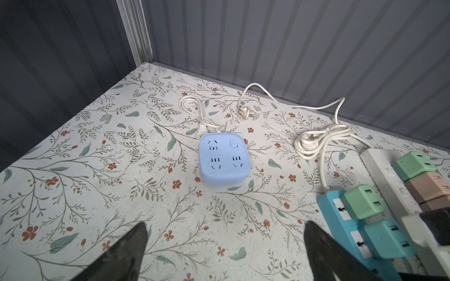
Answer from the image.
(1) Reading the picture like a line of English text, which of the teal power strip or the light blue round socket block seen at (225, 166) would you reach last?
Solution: The teal power strip.
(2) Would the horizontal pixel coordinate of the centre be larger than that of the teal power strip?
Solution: No.
